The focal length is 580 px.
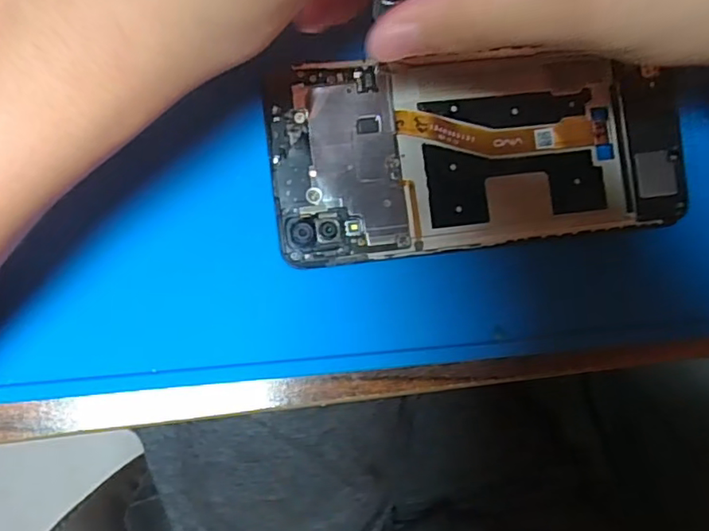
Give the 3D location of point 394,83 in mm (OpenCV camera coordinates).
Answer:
(14, -65, 208)

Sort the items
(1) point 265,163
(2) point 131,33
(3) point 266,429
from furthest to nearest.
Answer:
(3) point 266,429 → (1) point 265,163 → (2) point 131,33

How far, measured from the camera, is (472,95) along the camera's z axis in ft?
0.70

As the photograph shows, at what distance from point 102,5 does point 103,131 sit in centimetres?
2.6

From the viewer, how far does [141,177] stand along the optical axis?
0.648 ft

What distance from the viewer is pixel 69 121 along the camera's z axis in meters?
0.12

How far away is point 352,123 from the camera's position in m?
0.20

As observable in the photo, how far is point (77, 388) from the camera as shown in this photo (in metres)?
0.19

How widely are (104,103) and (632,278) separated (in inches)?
7.24

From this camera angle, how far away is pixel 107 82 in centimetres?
12.2

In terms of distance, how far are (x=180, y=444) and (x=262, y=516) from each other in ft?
0.23

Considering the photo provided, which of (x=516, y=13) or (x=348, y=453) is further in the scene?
(x=348, y=453)

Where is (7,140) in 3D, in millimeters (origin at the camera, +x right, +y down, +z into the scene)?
(-72, -26, 120)

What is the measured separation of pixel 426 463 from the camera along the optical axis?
42.2 centimetres

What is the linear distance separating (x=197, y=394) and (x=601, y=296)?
0.15 meters

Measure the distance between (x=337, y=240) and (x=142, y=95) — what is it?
88 millimetres

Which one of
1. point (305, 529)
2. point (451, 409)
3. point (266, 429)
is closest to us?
point (266, 429)

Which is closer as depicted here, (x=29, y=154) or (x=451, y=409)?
(x=29, y=154)

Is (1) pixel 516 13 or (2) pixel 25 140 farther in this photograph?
(1) pixel 516 13

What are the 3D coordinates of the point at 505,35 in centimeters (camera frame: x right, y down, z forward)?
(3.9, -5.9, 14.9)

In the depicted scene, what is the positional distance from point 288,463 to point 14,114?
246mm

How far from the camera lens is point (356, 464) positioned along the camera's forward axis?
33.6 cm

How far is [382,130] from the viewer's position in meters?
0.20
